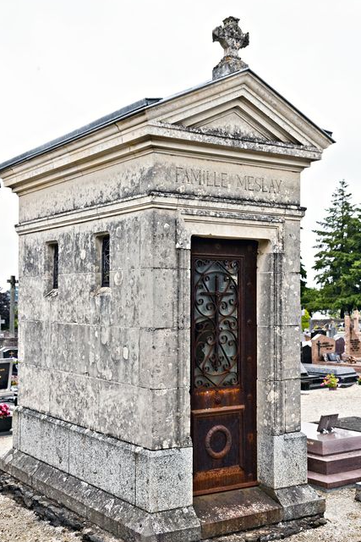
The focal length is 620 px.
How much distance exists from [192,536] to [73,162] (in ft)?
12.1

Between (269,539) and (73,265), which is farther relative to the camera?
(73,265)

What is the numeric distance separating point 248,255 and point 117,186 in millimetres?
1433

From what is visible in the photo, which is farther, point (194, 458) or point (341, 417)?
point (341, 417)

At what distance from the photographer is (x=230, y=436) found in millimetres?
5835

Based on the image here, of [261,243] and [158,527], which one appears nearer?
[158,527]

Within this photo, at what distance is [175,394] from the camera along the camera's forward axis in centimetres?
526

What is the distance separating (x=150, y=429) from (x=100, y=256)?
1.86 meters

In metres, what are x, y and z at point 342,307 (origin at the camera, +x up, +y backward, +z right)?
(-2.91, -48.79, 12.83)

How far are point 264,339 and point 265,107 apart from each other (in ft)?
7.23

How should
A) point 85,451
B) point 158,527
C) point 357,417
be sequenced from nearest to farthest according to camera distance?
1. point 158,527
2. point 85,451
3. point 357,417

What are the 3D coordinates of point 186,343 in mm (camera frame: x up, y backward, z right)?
(-630, -5354, 52)

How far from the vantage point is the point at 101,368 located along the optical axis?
583 cm

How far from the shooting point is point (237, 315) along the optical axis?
235 inches

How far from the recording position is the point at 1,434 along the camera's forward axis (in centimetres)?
1060

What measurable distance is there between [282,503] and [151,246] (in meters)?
2.70

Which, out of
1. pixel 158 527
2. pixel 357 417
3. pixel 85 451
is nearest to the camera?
pixel 158 527

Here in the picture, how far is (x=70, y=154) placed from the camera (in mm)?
6220

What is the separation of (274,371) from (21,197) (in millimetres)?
3850

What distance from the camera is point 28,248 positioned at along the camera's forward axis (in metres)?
7.43

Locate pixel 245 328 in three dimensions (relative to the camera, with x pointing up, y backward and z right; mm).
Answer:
(-556, -5989, 634)

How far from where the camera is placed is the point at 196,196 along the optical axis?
5.46 meters

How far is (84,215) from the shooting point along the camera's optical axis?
6.21m
